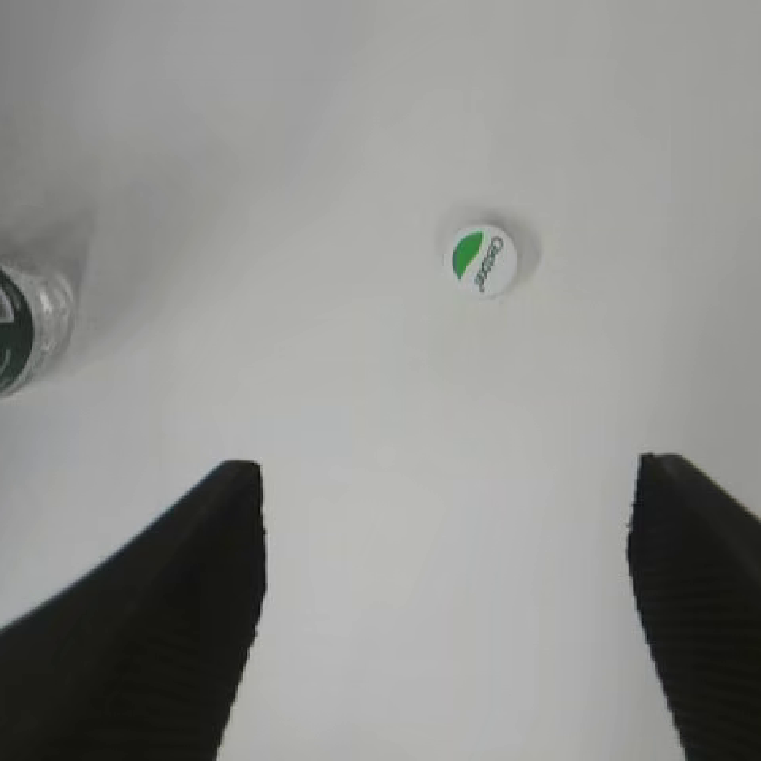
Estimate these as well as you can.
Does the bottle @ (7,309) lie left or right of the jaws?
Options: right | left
left

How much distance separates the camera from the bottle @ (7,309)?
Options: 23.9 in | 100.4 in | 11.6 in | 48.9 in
11.6 in

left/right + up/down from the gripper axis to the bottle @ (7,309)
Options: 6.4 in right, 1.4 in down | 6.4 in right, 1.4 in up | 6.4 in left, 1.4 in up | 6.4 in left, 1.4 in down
6.4 in left, 1.4 in down

